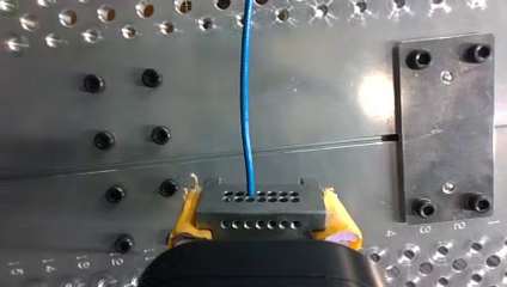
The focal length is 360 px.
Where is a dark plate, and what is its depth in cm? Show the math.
Location: (446, 128)
Opposite edges: (445, 37), (445, 220)
Size in the image = 220 - 37 = 183 px
Real size ~ 9.9 cm
Distance = focal length * real size / size in the image = 360 * 9.9 / 183 = 19.5 cm
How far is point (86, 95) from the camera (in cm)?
19.3
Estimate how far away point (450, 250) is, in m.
0.211
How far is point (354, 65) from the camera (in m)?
0.192
